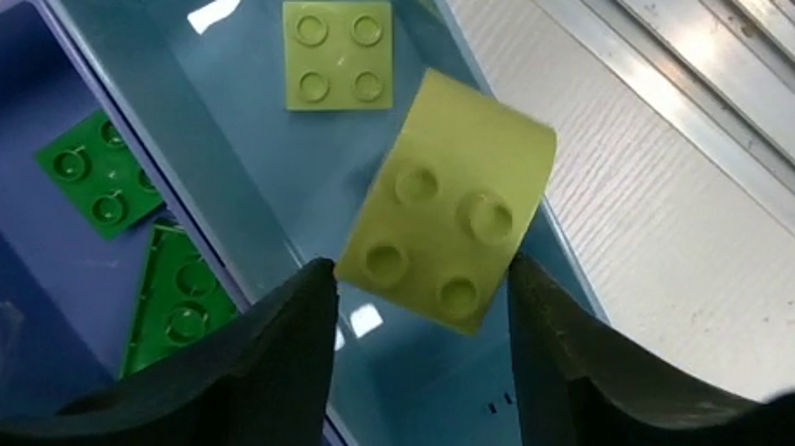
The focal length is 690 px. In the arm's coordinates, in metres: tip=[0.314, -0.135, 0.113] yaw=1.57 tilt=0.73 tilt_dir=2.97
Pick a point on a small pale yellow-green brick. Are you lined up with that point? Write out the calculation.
Small pale yellow-green brick: pixel (452, 202)
Going straight down, the gripper lands at: (422, 270)
Gap right in the image ≈ 0.004 m
Gap up in the image ≈ 0.018 m
Image right, in the arm's axes = (cos(yaw), sin(yaw)) = (cos(1.57), sin(1.57)) = (0.001, 1.000)
Image up, in the arm's axes = (-sin(yaw), cos(yaw)) = (-1.000, 0.001)
Move = gap right × image right + gap up × image up = 0.004 × (0.001, 1.000) + 0.018 × (-1.000, 0.001) = (-0.018, 0.004) m
Target = tip + move = (0.314, -0.135) + (-0.018, 0.004) = (0.296, -0.131) m
Length of the move = √((-0.018)² + 0.004²) = 0.018 m
Lined up (within 0.02 m)? 0.018 < 0.02, so yes
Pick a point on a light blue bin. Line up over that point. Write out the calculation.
Light blue bin: pixel (170, 16)
Going straight down, the gripper lands at: (422, 270)
Gap right in the image ≈ -0.067 m
Gap up in the image ≈ 0.061 m
Image right, in the arm's axes = (cos(yaw), sin(yaw)) = (cos(1.57), sin(1.57)) = (0.001, 1.000)
Image up, in the arm's axes = (-sin(yaw), cos(yaw)) = (-1.000, 0.001)
Move = gap right × image right + gap up × image up = -0.067 × (0.001, 1.000) + 0.061 × (-1.000, 0.001) = (-0.061, -0.067) m
Target = tip + move = (0.314, -0.135) + (-0.061, -0.067) = (0.253, -0.202) m
Length of the move = √((-0.061)² + (-0.067)²) = 0.091 m
Lined up already (within 0.02 m)? 0.091 ≥ 0.02, so no
